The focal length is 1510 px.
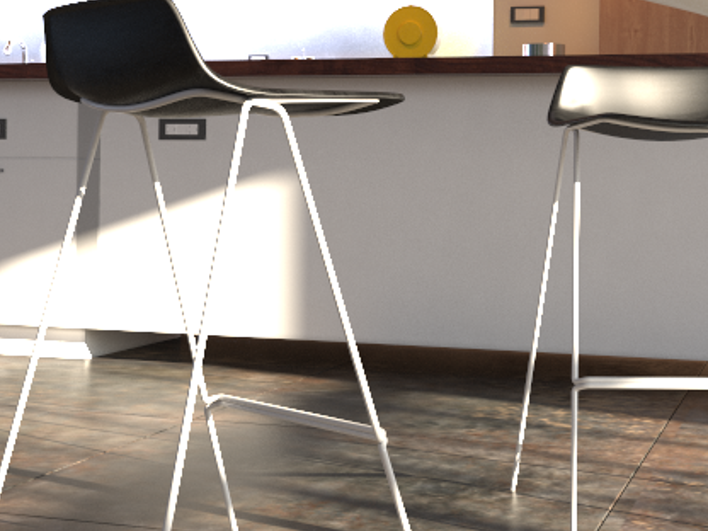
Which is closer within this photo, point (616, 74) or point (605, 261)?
point (616, 74)

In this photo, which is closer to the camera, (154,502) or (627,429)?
(154,502)

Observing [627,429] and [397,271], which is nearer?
[627,429]

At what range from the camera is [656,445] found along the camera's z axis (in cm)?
354

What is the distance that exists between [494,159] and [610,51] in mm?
2156

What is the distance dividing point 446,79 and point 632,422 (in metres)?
1.21

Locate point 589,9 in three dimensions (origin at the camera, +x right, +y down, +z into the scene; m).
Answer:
(1.09, -1.19, 6.98)

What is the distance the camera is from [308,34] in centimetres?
763

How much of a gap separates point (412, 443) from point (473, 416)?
1.49ft

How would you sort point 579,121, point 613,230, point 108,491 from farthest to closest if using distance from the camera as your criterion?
point 613,230, point 108,491, point 579,121

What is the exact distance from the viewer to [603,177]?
4.36 metres

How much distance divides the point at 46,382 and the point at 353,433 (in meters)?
2.49

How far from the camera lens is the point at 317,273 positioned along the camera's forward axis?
462 centimetres

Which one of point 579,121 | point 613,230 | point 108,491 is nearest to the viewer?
point 579,121

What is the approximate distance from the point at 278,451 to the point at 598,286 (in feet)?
4.57

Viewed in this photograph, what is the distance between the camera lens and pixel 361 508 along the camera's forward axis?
110 inches

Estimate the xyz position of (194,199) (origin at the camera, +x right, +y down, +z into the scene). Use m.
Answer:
(-0.50, -0.21, 4.73)

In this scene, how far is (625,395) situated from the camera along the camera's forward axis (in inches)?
171

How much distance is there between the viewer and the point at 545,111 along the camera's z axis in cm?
440

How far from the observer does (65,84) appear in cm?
205

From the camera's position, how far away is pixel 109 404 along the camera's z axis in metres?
3.98

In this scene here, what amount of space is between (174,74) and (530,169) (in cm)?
269

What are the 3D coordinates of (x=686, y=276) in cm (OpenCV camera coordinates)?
(93, 3, 431)
